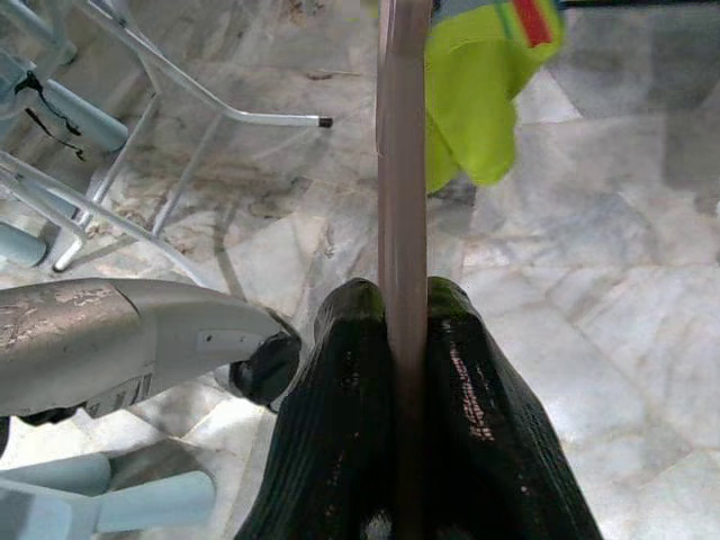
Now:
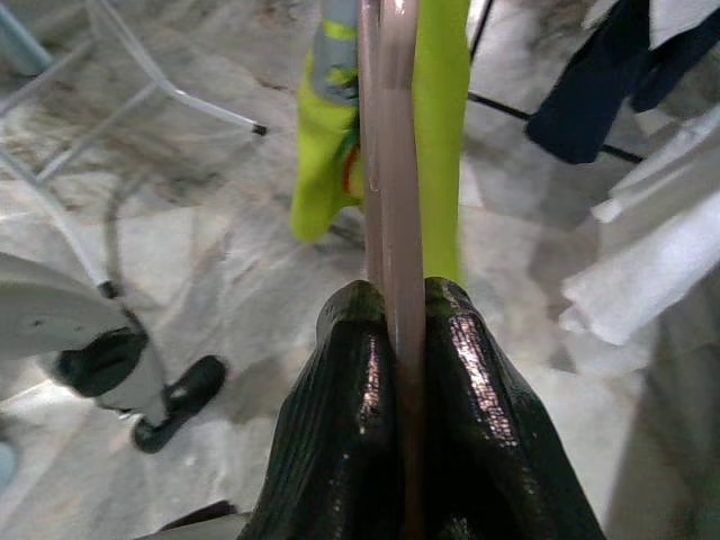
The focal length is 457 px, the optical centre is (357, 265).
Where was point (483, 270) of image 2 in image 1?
[603, 184]
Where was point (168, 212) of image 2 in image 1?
[266, 228]
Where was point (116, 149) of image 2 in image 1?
[204, 187]
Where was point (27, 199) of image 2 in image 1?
[149, 255]
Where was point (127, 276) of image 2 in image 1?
[251, 297]
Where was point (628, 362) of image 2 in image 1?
out of view
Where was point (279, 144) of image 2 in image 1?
[348, 129]
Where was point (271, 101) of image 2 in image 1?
[326, 91]
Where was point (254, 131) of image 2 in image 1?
[321, 125]
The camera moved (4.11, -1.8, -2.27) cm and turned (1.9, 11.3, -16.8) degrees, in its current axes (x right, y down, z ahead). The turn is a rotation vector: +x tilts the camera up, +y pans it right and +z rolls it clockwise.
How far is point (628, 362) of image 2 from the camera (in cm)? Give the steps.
In image 1: out of view, so can't triangulate
Depth by eye ≈ 82.4 cm
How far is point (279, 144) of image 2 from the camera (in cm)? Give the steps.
In image 1: (348, 129)
Lens distortion: small
Corrected for the turn = (348, 129) rotated by (-1.9, -11.3, 16.8) degrees = (296, 133)
Shift in x = 296 - 279 = 17 px
Pixels from centre = 296 - 357 = -61 px
Depth = (focal length × move right - pixels from centre × move ahead) / shift = (457 × 4.11 - (-61) × (-2.27)) / 17 = (1878.27 - 138.47) / 17 = 1739.8 / 17 = 102.3 cm
